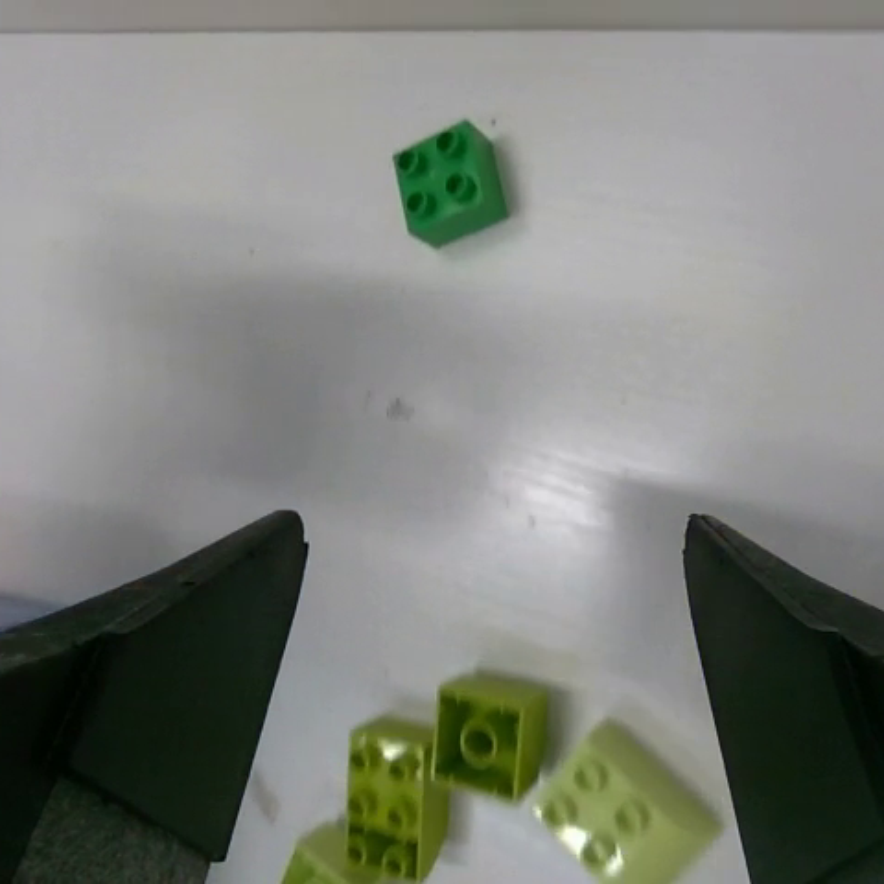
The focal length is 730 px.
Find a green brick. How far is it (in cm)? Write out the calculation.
Location: (492, 717)
Edge pixels: (486, 790), (495, 676)
Apparent size = sqrt((495 - 486)^2 + (790 - 676)^2) = 114 px
Real size ≈ 3.5 cm
Depth = focal length * real size / apparent size = 730 * 3.5 / 114 = 22.4 cm
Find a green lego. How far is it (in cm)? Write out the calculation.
Location: (448, 175)
Edge pixels: (430, 138), (468, 232)
Apparent size = sqrt((468 - 430)^2 + (232 - 138)^2) = 101 px
Real size ≈ 3.4 cm
Depth = focal length * real size / apparent size = 730 * 3.4 / 101 = 24.6 cm
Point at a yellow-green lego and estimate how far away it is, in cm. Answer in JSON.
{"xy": [321, 851], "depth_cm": 26.0}
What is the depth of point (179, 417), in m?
0.324
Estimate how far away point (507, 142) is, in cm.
26.3
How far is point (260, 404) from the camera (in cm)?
30.4
